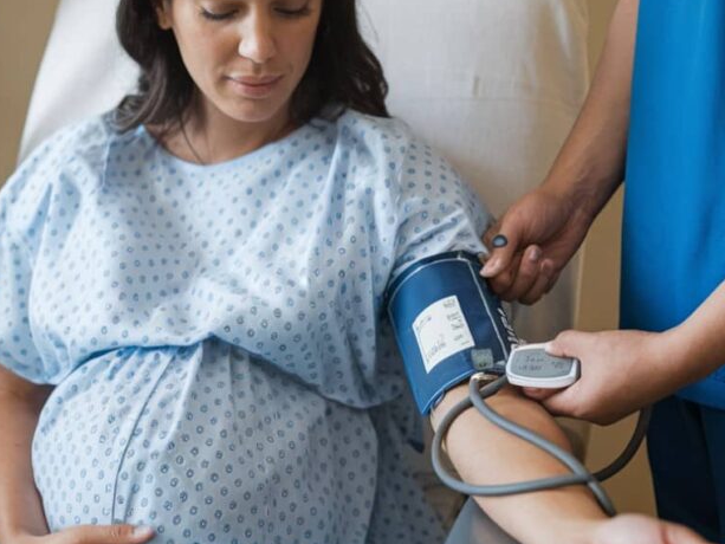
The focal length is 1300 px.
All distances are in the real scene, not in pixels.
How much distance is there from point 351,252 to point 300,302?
0.28ft

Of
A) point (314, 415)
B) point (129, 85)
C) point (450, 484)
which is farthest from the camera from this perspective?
point (129, 85)

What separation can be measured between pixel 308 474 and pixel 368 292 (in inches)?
8.4

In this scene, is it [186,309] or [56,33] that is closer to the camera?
[186,309]

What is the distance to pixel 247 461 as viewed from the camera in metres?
1.37

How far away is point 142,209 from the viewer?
1.56 meters

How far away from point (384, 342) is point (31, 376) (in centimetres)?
44

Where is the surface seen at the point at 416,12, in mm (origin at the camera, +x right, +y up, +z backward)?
(72, 343, -1723)

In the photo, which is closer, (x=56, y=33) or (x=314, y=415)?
(x=314, y=415)

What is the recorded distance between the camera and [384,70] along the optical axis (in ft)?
5.68

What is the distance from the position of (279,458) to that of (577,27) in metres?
0.73

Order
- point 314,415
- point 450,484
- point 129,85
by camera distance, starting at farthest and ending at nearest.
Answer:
point 129,85 > point 314,415 > point 450,484

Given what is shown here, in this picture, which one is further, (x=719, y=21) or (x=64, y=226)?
(x=64, y=226)

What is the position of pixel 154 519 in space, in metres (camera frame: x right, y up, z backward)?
(-0.21, -0.25, -1.34)

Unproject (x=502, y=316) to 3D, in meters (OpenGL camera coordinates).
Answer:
(0.15, -0.05, -1.38)

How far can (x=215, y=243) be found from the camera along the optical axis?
5.03 feet

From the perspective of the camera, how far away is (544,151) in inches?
66.4

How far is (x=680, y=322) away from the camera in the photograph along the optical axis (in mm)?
1361

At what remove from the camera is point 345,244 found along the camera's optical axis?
4.79ft

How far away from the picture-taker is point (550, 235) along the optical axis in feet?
4.95

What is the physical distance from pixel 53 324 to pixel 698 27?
2.57ft

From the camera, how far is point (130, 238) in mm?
1513

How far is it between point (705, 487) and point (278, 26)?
694 mm
